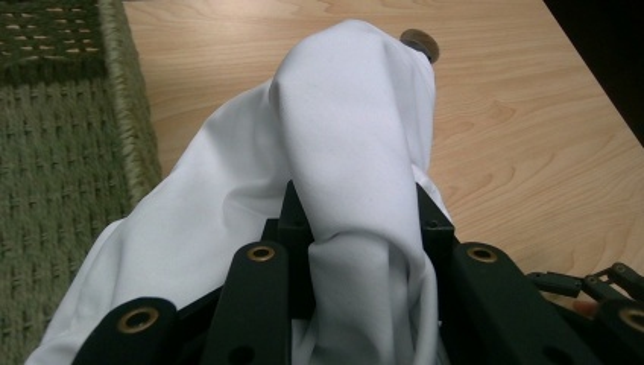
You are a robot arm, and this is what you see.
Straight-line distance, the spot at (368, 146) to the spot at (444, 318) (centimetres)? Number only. 4.3
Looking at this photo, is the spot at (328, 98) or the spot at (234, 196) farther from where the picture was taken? spot at (234, 196)
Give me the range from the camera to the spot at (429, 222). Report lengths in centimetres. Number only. 8.1
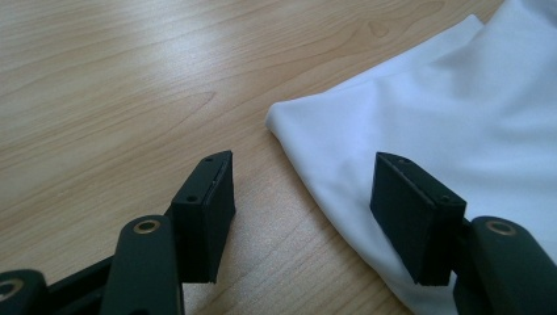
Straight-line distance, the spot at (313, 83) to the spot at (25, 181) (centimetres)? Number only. 12.9
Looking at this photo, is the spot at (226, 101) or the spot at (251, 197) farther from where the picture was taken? spot at (226, 101)
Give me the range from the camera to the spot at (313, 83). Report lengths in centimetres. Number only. 14.3
